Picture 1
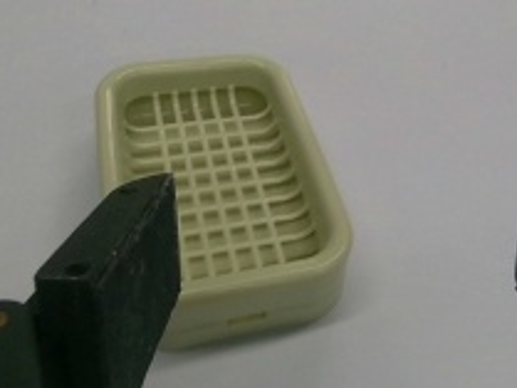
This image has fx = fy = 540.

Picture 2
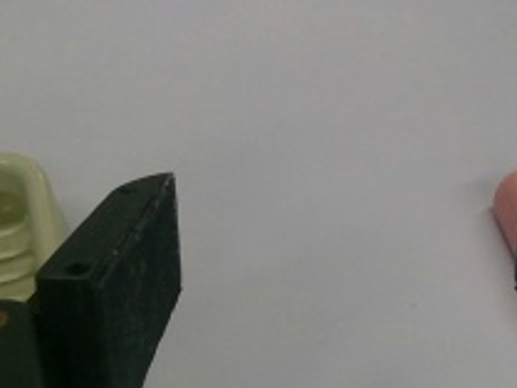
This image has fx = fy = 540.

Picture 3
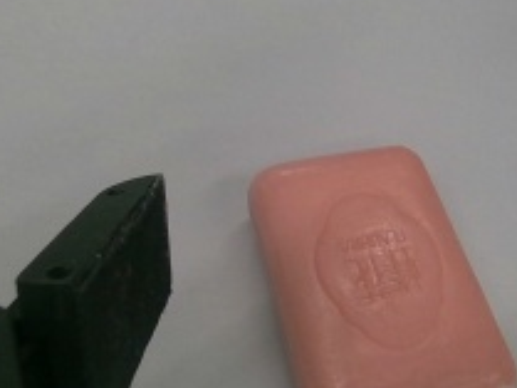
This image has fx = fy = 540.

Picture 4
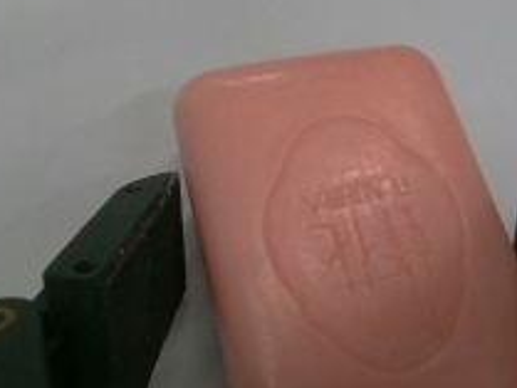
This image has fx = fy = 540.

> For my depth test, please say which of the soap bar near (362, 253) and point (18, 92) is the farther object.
point (18, 92)
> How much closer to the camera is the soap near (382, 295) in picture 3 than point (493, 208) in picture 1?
11 centimeters
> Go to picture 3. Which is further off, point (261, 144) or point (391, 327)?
point (261, 144)
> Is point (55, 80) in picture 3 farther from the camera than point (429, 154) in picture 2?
no
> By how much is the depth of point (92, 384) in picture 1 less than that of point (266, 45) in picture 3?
14 centimeters
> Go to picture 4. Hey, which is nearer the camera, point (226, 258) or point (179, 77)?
point (226, 258)
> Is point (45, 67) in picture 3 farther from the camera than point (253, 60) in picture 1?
no
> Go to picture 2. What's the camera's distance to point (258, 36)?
roughly 32 centimeters
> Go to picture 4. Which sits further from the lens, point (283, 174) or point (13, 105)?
point (13, 105)
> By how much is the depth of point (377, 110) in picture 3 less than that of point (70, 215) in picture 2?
3 centimeters
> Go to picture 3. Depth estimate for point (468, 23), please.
roughly 22 centimeters
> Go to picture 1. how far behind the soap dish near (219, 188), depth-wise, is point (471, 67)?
roughly 9 centimeters
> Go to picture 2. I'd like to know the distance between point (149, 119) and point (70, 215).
roughly 7 centimeters
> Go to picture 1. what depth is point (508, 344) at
roughly 20 centimeters
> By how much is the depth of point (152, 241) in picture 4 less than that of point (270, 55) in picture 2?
23 centimeters
